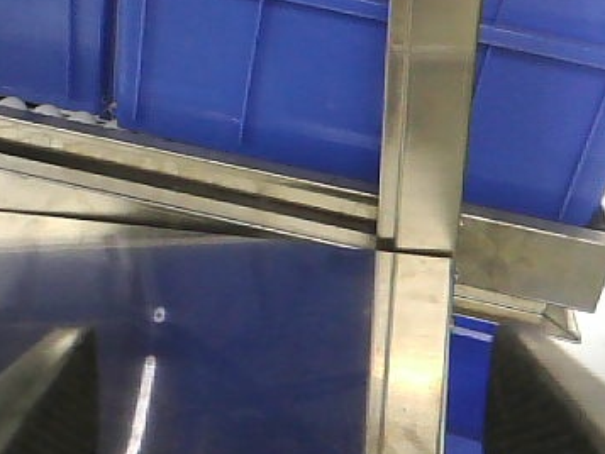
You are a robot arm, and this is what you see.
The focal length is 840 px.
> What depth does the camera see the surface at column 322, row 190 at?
73.3 cm
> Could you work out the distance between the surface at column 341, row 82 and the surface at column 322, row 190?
9.7 cm
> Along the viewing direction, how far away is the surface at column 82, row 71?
81.8 cm
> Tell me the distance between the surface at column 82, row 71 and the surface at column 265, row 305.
34.8 cm
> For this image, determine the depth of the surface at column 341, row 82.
72.9 cm
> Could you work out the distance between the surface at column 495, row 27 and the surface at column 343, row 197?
19.1 cm
